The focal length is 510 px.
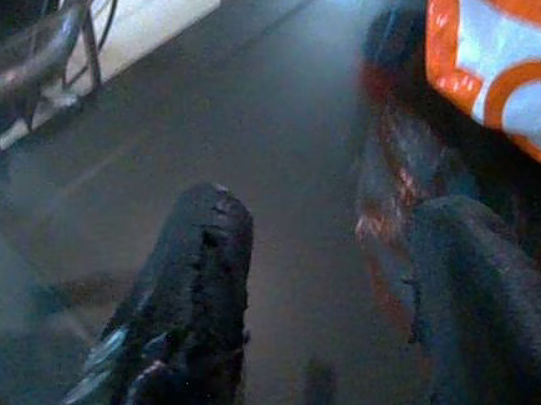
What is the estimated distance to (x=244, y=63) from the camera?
0.245 metres

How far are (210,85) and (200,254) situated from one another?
6.96 inches

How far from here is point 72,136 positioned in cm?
22.1

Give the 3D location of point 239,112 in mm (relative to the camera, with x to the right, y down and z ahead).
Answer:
(-15, -42, 230)

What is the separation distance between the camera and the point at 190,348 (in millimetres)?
64

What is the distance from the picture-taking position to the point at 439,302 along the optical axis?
85mm

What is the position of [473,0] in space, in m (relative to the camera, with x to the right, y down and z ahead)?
(0.087, -0.087, 0.209)

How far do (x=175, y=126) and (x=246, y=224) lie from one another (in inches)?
5.68

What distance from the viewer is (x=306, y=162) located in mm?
218

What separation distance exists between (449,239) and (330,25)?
20.5cm

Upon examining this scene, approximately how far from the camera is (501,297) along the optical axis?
68 millimetres

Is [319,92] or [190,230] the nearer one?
[190,230]

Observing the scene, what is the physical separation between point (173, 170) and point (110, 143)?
32 millimetres

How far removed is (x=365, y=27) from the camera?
10.30 inches

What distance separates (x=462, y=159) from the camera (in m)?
0.227

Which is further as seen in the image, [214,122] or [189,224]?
[214,122]

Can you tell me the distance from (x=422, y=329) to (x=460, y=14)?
17.7 cm

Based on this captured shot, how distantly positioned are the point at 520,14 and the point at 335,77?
0.087m

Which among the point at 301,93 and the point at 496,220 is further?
the point at 301,93

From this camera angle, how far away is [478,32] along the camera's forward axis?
0.691 feet

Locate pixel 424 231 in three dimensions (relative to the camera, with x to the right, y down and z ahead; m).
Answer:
(0.028, 0.005, 0.093)
